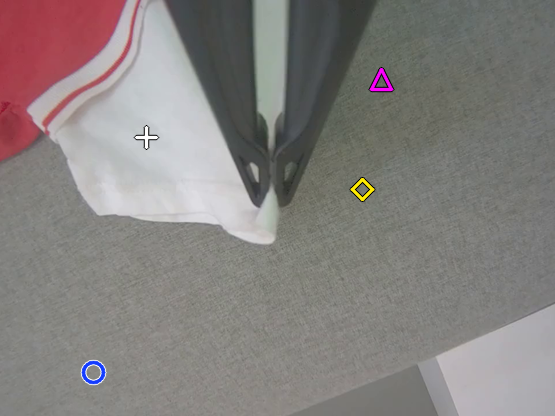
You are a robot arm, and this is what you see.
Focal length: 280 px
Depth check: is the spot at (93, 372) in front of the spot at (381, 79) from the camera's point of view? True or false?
false
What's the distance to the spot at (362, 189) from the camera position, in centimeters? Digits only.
14.9
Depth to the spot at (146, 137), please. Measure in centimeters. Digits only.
14.7
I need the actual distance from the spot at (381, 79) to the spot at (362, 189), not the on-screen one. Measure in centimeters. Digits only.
5.6
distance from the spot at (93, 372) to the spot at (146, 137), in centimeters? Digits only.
14.7
